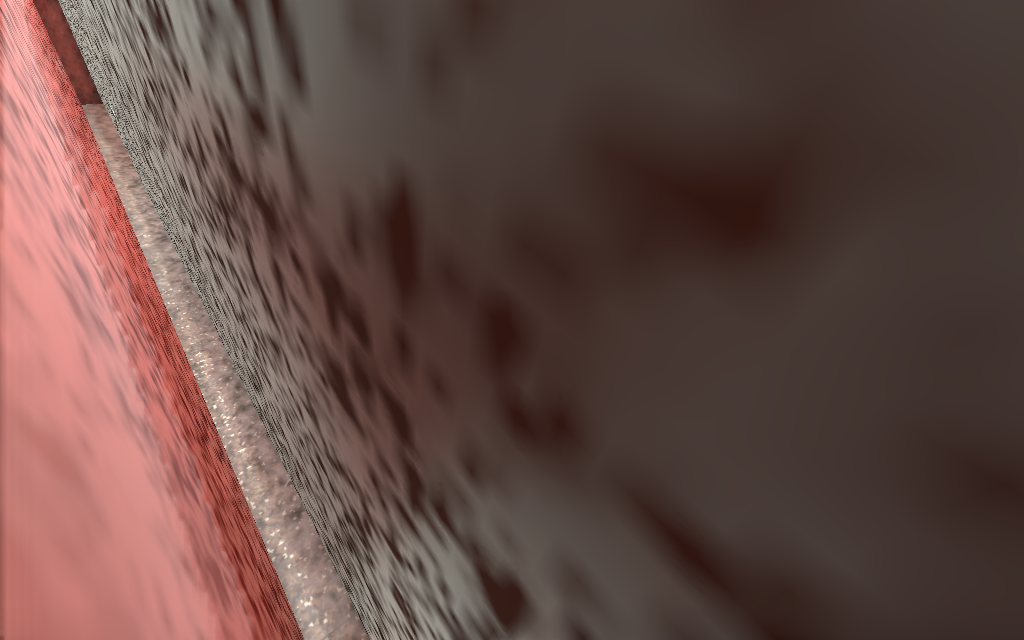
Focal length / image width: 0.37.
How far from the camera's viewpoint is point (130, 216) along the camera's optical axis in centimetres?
173.4

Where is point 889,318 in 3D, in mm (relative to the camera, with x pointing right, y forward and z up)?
(40, 43, 0)

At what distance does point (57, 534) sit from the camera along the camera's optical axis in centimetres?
10.8

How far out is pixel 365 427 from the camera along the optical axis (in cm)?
23.8

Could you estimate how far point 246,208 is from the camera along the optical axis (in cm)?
28.2

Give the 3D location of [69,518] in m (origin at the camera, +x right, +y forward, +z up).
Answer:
(-0.128, 0.118, -0.057)

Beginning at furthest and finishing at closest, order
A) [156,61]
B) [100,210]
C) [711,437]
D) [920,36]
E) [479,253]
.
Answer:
[100,210] > [156,61] > [479,253] > [711,437] > [920,36]

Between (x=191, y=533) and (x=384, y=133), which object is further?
(x=191, y=533)

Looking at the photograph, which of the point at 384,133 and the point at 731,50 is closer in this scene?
the point at 731,50

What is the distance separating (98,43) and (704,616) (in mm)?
1385

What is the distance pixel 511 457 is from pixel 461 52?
0.099m

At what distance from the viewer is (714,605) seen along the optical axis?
0.252 ft

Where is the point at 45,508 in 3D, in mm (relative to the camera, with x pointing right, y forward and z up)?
(-124, 108, -50)

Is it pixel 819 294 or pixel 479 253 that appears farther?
pixel 479 253

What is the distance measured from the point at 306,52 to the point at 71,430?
0.516ft

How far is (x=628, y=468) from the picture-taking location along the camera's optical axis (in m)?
0.082

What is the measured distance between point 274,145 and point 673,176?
19.3 cm

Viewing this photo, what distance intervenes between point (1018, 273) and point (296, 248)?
0.245m

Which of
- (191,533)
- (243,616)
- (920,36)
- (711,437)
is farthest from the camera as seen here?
(243,616)

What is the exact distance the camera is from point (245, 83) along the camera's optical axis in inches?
7.31

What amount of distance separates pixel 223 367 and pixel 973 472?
1.550m

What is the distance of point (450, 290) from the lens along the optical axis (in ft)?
0.363

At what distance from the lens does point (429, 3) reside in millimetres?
79
